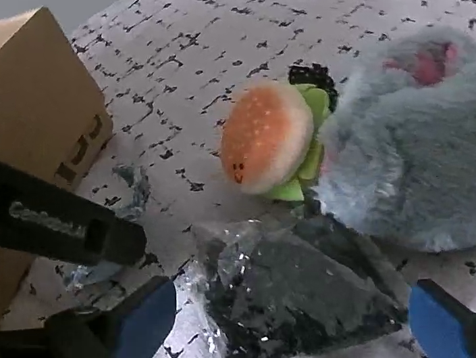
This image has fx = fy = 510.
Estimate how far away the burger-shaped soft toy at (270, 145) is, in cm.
20.8
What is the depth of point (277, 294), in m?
0.170
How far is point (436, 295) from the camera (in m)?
0.114
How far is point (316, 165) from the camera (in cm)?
19.8
